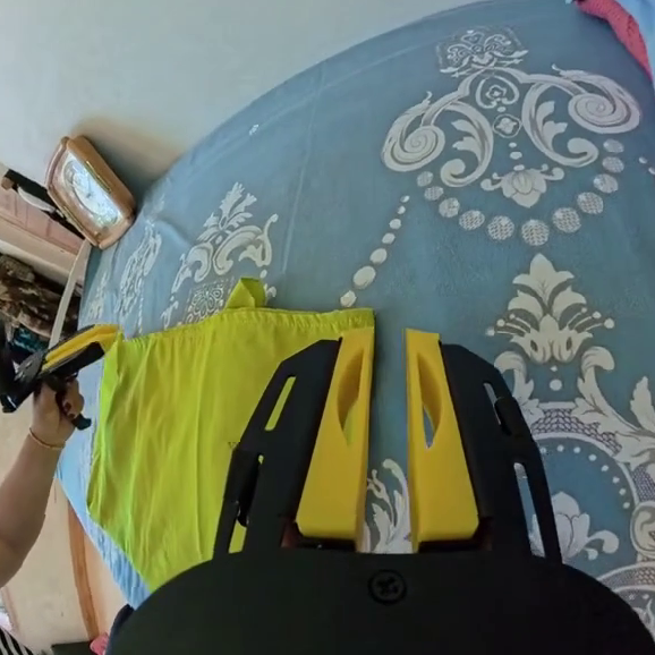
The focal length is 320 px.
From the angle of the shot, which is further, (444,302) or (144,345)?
(144,345)

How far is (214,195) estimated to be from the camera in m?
0.510

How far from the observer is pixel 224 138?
587 millimetres

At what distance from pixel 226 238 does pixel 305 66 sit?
0.368 metres

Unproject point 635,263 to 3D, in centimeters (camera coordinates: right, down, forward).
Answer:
(18.2, -4.2, 12.9)

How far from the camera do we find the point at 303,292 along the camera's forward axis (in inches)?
11.67

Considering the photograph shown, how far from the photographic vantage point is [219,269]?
41.4 cm

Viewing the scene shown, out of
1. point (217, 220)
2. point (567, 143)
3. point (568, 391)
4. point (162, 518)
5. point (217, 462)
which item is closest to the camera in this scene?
point (568, 391)

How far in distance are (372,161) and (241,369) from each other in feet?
0.774

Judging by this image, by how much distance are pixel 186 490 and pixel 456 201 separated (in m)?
0.390

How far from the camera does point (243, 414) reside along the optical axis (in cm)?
25.2

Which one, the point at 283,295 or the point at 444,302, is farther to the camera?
the point at 283,295

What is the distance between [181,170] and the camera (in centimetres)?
70.5

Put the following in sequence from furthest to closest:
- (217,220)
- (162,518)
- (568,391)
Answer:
(217,220) → (162,518) → (568,391)

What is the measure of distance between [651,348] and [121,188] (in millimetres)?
1137

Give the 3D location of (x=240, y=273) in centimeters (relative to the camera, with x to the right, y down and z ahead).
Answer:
(-10.6, -6.4, 37.8)

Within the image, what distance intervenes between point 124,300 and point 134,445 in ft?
1.293

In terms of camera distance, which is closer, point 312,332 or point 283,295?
point 312,332

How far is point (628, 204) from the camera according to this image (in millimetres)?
138

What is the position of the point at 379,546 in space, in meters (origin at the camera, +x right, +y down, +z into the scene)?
(0.029, 0.145, 0.178)

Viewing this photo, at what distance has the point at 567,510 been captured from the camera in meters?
0.118

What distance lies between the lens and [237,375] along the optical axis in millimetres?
263

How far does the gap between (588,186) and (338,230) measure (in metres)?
0.216
